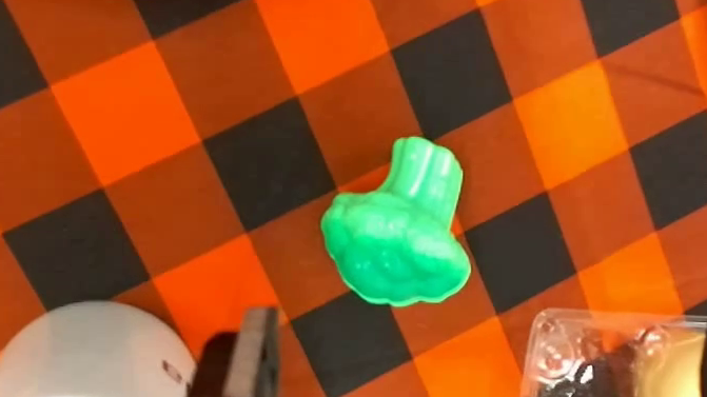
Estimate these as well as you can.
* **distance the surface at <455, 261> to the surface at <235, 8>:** 12.5 cm
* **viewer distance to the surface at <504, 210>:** 32.5 cm
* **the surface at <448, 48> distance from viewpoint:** 31.2 cm
